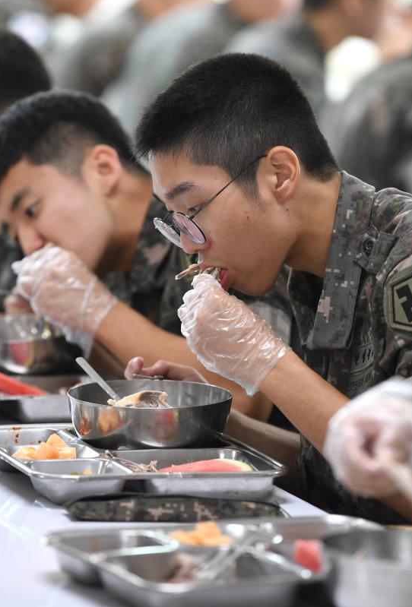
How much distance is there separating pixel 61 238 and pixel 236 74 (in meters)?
1.97

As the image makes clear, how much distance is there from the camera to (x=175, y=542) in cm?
304

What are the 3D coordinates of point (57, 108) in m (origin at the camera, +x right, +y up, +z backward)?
(-0.46, 0.60, -6.55)

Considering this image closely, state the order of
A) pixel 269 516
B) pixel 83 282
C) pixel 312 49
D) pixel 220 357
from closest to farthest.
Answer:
pixel 269 516 → pixel 220 357 → pixel 83 282 → pixel 312 49

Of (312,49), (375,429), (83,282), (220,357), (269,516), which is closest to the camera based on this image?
(375,429)

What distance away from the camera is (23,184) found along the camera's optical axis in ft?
21.0

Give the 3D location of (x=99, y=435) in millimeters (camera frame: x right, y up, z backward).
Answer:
(-216, -269, -4349)

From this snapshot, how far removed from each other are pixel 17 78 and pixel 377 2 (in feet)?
17.4

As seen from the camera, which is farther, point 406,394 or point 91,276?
point 91,276

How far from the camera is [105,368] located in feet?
21.3

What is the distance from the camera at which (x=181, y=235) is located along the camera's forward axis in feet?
14.9

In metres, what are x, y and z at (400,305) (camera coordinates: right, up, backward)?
(0.37, 0.00, -4.02)

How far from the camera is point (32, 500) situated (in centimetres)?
394

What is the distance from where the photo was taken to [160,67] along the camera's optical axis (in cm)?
1363

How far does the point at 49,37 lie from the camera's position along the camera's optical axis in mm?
16774

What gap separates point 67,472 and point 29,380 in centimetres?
236

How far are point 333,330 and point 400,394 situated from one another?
1.60 m

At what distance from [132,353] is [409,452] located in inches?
123

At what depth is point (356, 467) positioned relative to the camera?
2.92 meters

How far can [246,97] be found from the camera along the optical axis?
4.44 metres

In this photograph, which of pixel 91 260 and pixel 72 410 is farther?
pixel 91 260

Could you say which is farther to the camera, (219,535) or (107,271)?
(107,271)

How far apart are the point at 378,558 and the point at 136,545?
0.38m
